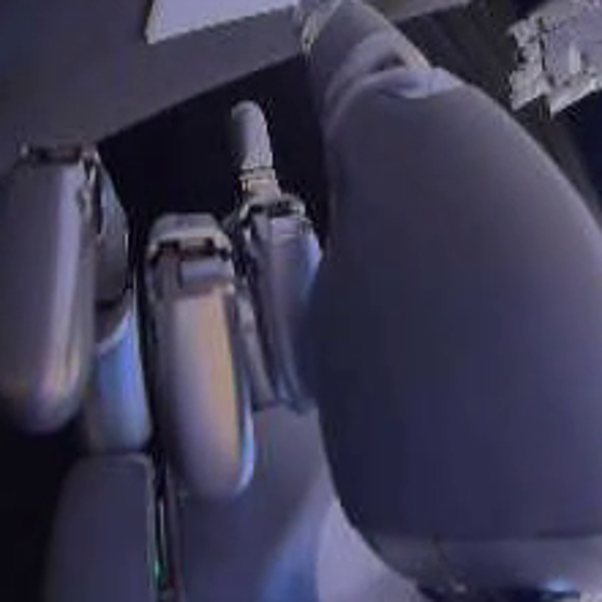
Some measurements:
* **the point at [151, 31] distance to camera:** 16.1 centimeters
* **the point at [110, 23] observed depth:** 14.2 centimeters
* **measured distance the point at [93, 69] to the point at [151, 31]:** 3.6 centimeters
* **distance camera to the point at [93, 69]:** 16.4 centimeters
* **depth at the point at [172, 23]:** 16.7 centimeters
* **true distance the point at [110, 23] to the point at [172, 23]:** 3.7 centimeters
